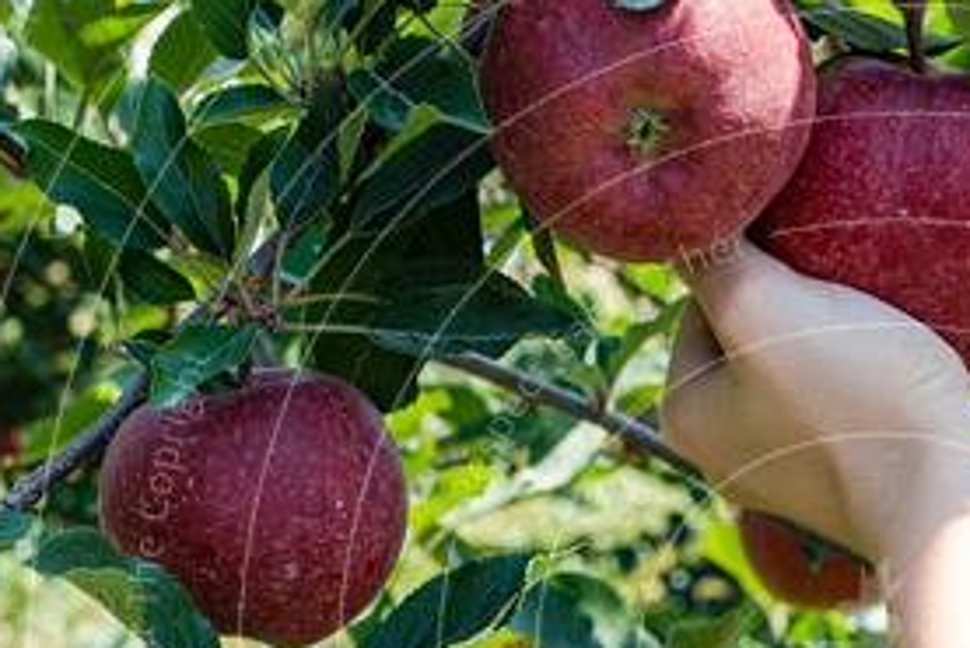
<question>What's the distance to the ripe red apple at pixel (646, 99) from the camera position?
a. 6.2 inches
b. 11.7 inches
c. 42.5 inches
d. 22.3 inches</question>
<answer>c</answer>
